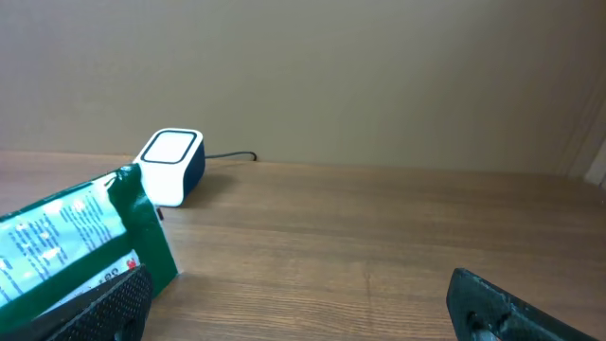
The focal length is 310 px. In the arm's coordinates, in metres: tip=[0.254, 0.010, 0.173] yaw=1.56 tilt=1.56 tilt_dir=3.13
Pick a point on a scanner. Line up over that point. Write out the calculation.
Scanner: at (171, 164)
Spot straight below the gripper: below the picture
Gap right in the picture ≈ -0.194 m
Gap up in the picture ≈ 0.352 m
Picture right, in the arm's axes = (cos(yaw), sin(yaw)) = (cos(1.56), sin(1.56)) = (0.011, 1.000)
Picture up, in the arm's axes = (-sin(yaw), cos(yaw)) = (-1.000, 0.011)
Move = gap right * picture right + gap up * picture up = -0.194 * (0.011, 1.000) + 0.352 * (-1.000, 0.011) = (-0.354, -0.190) m
Goal = tip + move = (0.254, 0.010) + (-0.354, -0.190) = (-0.100, -0.180) m
Length of the move = sqrt((-0.354)^2 + (-0.190)^2) = 0.402 m
Lined up before the move (within 0.02 m)? 0.402 >= 0.02, so no
